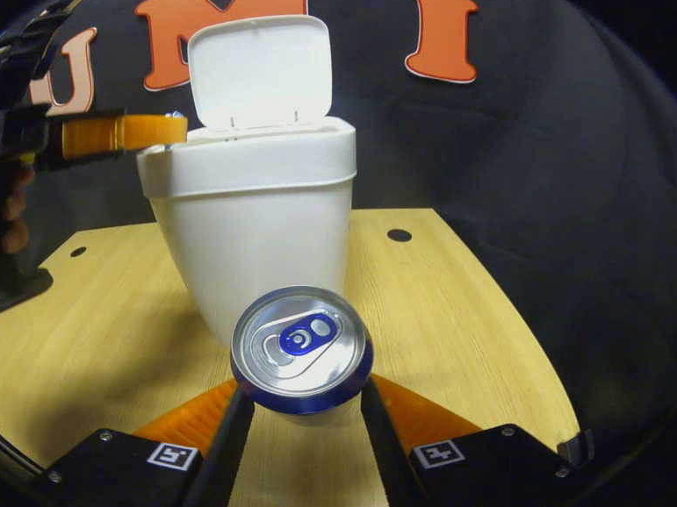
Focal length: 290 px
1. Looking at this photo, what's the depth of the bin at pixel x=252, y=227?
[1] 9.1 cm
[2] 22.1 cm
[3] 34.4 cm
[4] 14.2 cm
[2]
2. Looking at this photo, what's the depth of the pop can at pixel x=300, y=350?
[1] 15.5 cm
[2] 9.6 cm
[2]
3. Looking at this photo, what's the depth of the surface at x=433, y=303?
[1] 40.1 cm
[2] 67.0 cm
[1]
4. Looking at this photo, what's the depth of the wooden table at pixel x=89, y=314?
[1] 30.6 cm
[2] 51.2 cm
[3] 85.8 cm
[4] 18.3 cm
[1]
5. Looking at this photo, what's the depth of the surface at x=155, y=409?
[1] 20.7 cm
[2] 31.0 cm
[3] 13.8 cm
[1]
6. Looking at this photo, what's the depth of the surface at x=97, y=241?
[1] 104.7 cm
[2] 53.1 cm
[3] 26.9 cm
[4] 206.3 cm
[2]
